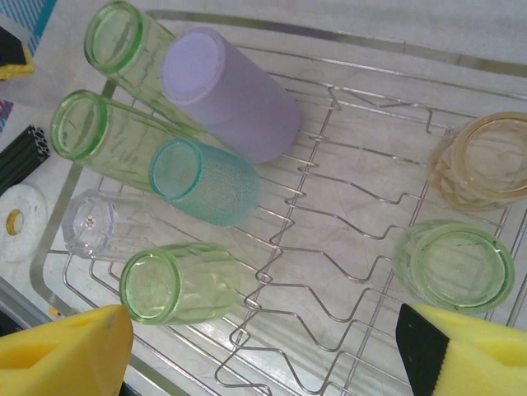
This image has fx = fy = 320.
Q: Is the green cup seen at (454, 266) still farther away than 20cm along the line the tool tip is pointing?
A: No
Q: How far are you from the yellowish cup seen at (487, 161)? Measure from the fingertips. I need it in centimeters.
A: Around 20.3cm
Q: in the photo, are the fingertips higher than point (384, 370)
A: Yes
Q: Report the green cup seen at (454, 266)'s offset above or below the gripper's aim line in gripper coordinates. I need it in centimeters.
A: 5.6cm down
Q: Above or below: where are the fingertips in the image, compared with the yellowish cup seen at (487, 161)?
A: Below
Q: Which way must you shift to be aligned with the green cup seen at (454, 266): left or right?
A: Right
